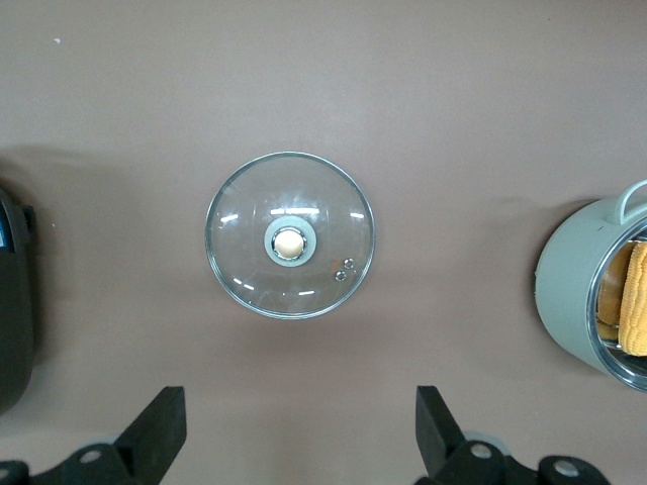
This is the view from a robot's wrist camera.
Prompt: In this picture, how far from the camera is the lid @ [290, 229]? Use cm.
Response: 52.0

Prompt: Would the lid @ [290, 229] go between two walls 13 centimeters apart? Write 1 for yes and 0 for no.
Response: 0

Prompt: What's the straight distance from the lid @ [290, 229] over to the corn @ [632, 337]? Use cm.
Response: 45.7

